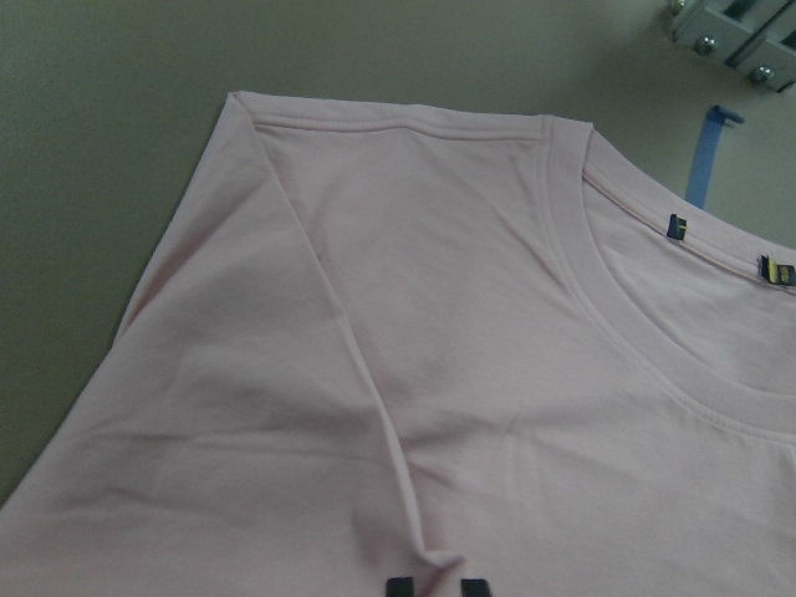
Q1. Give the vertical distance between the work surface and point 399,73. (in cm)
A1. 0.0 centimetres

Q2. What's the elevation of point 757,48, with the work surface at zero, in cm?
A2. 2.3 centimetres

